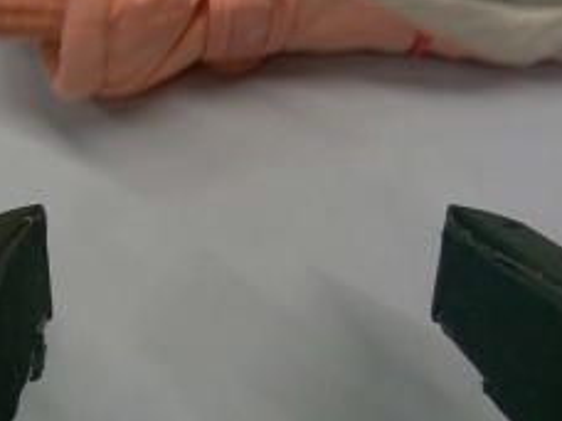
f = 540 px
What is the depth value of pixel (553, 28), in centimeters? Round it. Approximately 16 cm
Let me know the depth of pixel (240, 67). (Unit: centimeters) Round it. Approximately 16 cm
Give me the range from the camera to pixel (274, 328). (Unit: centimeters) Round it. Approximately 13 cm
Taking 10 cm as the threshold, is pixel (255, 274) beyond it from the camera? Yes
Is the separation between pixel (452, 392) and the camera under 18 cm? Yes
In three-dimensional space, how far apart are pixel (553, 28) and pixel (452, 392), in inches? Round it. Approximately 4 in
